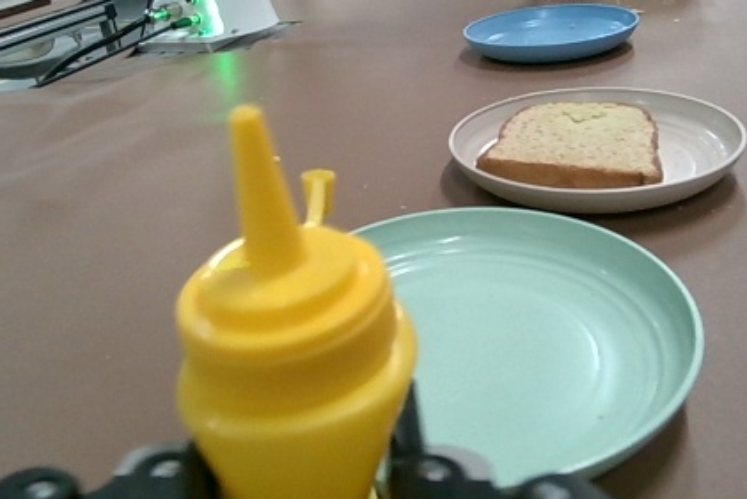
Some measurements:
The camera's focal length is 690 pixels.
Measure how far the bottle @ column 295, row 377 sits above or below the gripper's centerline in the wrist view.
(1) down 35 mm
(2) up 35 mm
2
Find the distance between the bottle @ column 295, row 377 and the camera.
(1) 103 mm
(2) 73 mm
1
